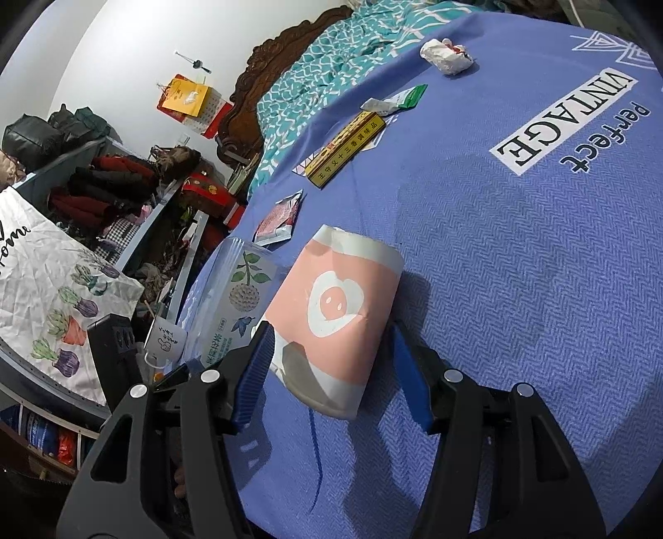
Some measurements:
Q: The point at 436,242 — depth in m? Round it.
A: approx. 0.14 m
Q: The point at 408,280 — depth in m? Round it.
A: approx. 0.14 m
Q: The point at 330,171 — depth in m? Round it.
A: approx. 0.31 m
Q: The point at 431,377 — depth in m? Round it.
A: approx. 0.07 m
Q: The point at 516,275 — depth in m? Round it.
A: approx. 0.09 m
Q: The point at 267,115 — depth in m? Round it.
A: approx. 1.57 m
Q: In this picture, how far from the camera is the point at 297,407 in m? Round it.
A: approx. 0.15 m
